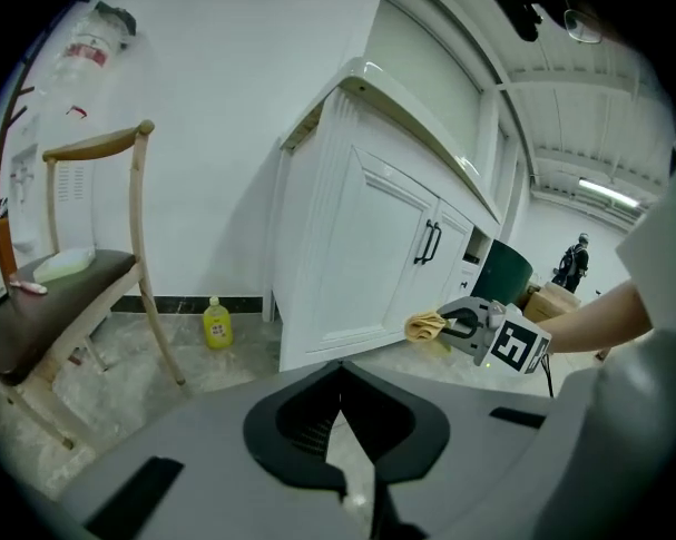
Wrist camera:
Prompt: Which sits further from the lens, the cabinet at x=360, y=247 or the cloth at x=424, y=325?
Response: The farther one is the cabinet.

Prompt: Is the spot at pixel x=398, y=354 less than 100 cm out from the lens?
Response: yes

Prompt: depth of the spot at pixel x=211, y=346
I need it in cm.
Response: Roughly 51.2 cm from the viewpoint.

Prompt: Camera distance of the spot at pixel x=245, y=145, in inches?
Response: 20.5 in, roughly.

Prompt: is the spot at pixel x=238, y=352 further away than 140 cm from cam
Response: no

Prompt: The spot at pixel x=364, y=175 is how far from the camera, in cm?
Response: The camera is 27.8 cm from the spot at pixel x=364, y=175.

